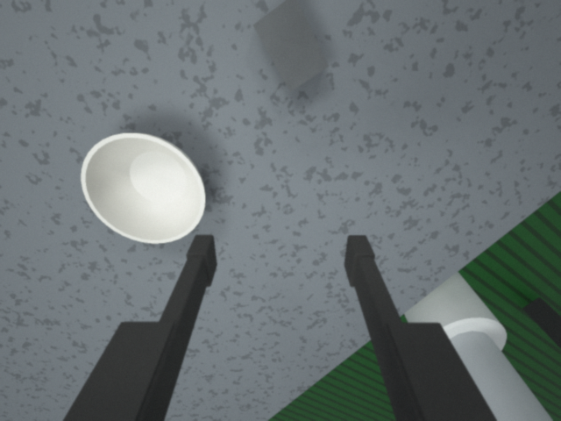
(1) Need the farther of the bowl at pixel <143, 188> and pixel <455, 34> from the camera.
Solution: the bowl at pixel <143, 188>
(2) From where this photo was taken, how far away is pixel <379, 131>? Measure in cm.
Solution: 23.8cm
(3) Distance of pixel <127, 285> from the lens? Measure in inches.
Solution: 12.2in
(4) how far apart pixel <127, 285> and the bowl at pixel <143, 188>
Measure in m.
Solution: 0.120m
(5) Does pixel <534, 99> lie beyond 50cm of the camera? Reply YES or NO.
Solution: NO
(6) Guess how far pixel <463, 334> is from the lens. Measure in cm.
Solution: 32.0cm
